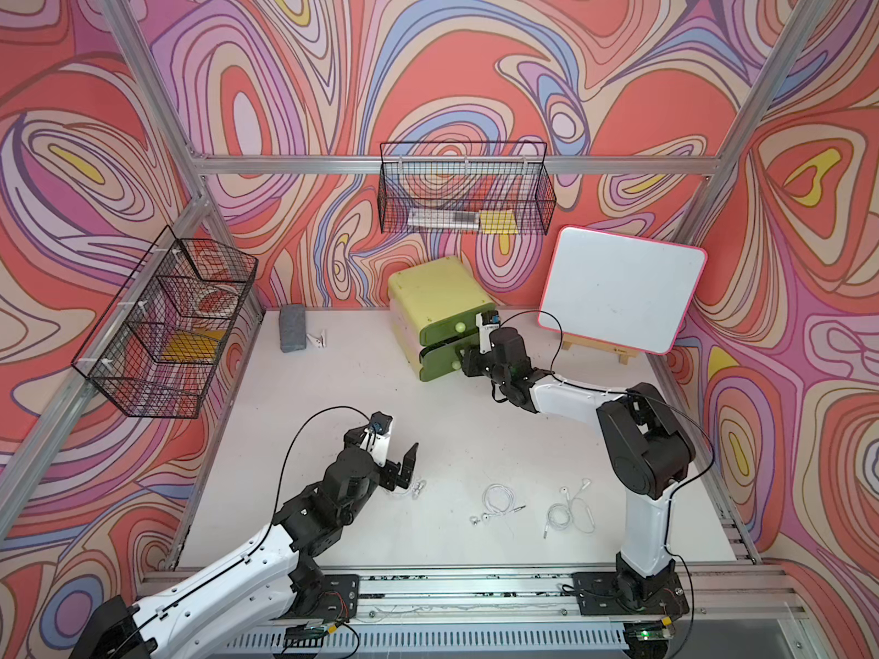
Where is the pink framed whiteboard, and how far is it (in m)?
(633, 292), 1.073 m
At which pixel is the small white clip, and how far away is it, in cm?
(320, 341), 111.6 cm
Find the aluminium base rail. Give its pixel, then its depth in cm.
(468, 614), 74.1 cm
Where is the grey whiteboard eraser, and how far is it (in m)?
(293, 330), 1.137 m
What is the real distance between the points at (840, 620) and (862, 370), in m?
0.425
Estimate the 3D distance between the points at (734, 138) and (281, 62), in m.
0.940
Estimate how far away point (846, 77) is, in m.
0.646
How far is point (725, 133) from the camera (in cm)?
86.2
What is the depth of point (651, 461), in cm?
52.5
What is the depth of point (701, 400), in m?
1.009
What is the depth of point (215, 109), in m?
0.830
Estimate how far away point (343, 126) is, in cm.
87.0
